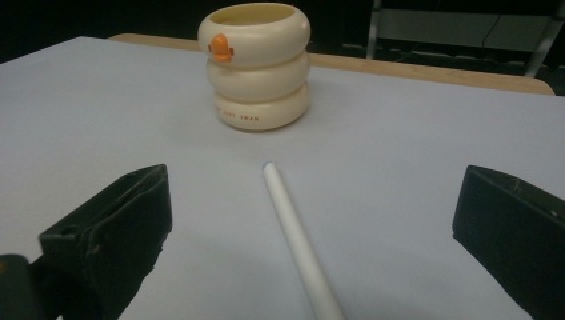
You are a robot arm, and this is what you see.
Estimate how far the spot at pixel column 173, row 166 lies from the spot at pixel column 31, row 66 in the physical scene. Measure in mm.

roughly 422 mm

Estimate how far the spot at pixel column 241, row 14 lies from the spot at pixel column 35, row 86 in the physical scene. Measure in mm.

roughly 340 mm

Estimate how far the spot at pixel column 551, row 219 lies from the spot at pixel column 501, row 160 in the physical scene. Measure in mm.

roughly 213 mm

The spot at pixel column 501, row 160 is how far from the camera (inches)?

roughly 9.4 in

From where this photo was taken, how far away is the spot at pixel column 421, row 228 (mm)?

roughly 192 mm

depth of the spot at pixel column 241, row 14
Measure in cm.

roughly 28.8 cm

